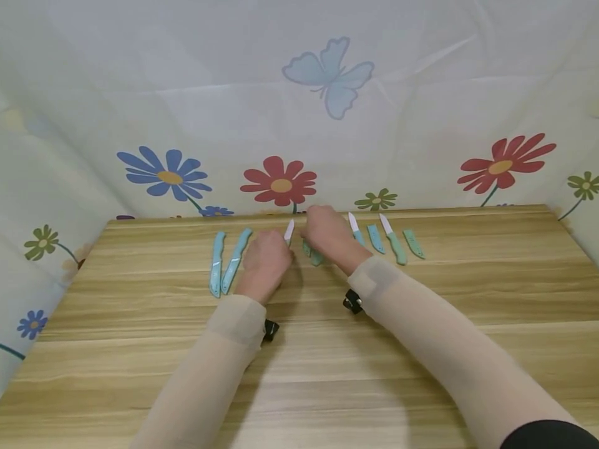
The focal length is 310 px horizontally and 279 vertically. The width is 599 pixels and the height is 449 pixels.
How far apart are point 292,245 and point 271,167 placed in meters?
0.179

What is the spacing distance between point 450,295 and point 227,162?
47.7 cm

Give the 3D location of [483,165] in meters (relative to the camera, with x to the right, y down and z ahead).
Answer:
(0.352, -0.126, 0.567)

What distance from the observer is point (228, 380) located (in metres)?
0.378

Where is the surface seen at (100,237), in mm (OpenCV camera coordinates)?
(-439, 31, 699)

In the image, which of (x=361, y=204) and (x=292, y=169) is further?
(x=361, y=204)

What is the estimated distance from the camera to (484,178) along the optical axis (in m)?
0.602

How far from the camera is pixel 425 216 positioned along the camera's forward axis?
0.671 meters

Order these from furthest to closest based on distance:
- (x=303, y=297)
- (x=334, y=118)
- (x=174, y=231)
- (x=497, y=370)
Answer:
(x=174, y=231) > (x=303, y=297) > (x=334, y=118) > (x=497, y=370)

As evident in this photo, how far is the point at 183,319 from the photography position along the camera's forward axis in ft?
1.777

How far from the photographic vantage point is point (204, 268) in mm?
608

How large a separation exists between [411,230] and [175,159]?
483 millimetres

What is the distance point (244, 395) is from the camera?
0.447 metres

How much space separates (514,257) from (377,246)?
0.870 ft

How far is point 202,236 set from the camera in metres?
0.672

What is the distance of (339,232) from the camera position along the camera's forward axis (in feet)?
1.628

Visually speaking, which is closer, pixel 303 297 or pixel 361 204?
pixel 303 297

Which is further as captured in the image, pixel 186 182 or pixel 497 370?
pixel 186 182

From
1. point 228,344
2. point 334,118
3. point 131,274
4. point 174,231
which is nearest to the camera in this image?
point 228,344

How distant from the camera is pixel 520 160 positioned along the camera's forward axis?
0.555m

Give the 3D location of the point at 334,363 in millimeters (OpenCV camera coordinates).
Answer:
(52, 227, 448)

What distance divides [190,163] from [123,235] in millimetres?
282

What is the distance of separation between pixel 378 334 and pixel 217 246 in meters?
0.365
